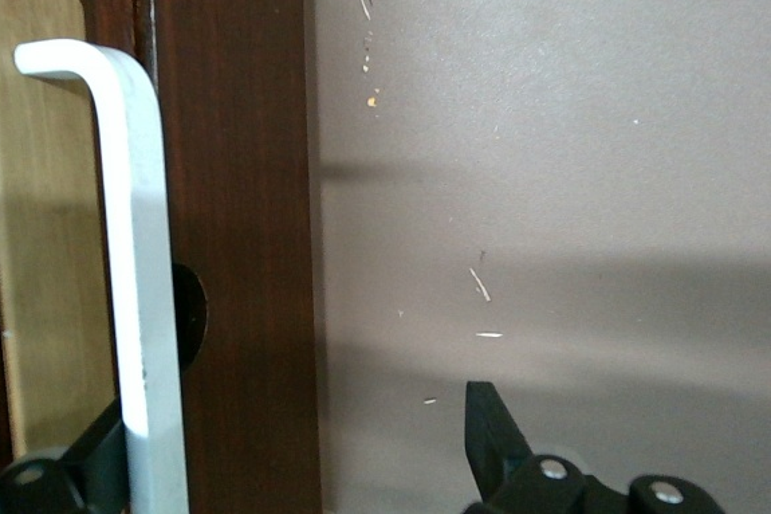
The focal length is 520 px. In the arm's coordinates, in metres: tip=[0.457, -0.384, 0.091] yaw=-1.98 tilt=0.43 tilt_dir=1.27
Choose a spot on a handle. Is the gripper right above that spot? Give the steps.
Handle: at (120, 85)
Spot straight below the gripper: (409, 297)
Gap right in the picture ≈ -0.024 m
Gap up in the picture ≈ 0.094 m
Picture right, in the arm's axes = (cos(yaw), sin(yaw)) = (cos(-1.98), sin(-1.98)) = (-0.398, -0.917)
Picture up, in the arm's axes = (-sin(yaw), cos(yaw)) = (0.917, -0.398)
Move = gap right × picture right + gap up × picture up = -0.024 × (-0.398, -0.917) + 0.094 × (0.917, -0.398) = (0.096, -0.015) m
Target = tip + move = (0.457, -0.384) + (0.096, -0.015) = (0.553, -0.399) m
Length of the move = √(0.096² + (-0.015)²) = 0.097 m
Lined up (within 0.02 m)? 0.097 ≥ 0.02, so no
